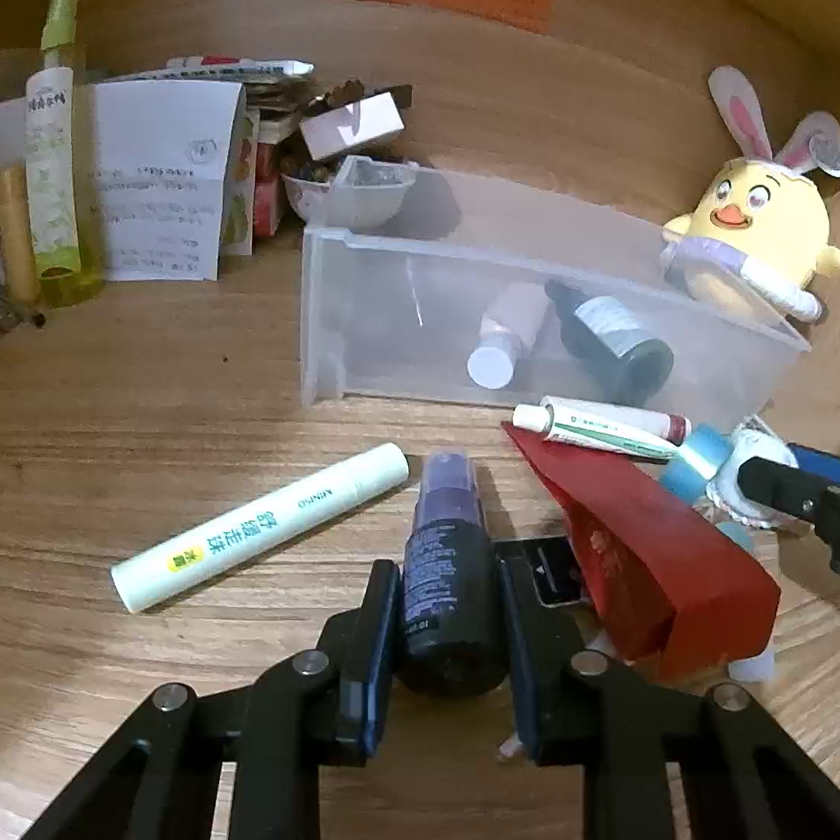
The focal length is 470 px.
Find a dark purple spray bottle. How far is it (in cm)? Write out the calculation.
Position in the image: (448, 573)
Endpoints: (402, 572), (498, 576)
Size in the image = √((498 − 402)² + (576 − 572)²) = 96 px
Actual size ≈ 2.3 cm
Depth = focal length × actual size ÷ size in the image = 470 × 2.3 ÷ 96 = 11.3 cm
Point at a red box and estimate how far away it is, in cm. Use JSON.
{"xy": [635, 565], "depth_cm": 11.4}
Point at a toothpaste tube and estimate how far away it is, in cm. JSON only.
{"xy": [605, 423], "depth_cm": 19.6}
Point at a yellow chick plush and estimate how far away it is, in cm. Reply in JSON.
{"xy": [758, 236], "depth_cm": 31.5}
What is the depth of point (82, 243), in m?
0.206
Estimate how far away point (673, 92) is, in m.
0.325
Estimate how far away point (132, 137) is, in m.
0.183
